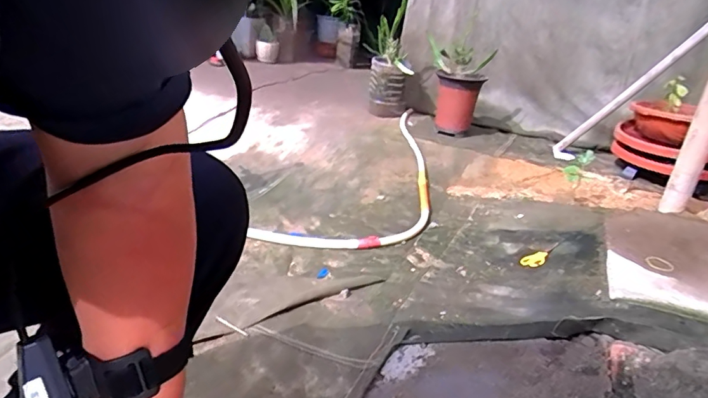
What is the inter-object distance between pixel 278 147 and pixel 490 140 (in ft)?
2.553

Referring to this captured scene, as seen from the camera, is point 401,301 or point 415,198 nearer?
point 401,301

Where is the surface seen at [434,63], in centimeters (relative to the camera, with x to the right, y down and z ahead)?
(32.4, -55.0, 190.0)

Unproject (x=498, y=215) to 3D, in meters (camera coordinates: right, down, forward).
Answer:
(0.386, 0.045, 1.254)

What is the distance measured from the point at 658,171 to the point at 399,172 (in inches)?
28.29

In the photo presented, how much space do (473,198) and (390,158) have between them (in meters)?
0.316

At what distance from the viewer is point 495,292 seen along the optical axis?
0.942 meters

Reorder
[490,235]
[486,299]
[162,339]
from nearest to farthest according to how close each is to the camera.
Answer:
[162,339], [486,299], [490,235]

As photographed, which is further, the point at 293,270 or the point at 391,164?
the point at 391,164

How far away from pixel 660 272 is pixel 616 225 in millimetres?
219

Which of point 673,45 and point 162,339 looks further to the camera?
point 673,45

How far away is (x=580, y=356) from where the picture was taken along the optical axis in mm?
674

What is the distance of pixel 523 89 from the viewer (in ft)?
6.253

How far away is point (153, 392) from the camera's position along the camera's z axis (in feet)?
1.072

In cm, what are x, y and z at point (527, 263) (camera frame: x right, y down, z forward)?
(37.6, 14.1, 102.0)

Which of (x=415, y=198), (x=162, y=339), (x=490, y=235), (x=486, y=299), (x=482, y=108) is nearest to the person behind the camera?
(x=162, y=339)

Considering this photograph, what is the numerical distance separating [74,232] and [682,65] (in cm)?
153.6

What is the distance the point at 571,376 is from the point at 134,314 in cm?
57.4

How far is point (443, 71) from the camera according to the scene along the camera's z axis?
1.814 metres

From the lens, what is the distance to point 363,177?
59.51 inches

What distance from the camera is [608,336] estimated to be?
0.724m

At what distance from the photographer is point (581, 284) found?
89.4cm

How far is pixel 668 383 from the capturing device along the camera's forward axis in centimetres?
57.4
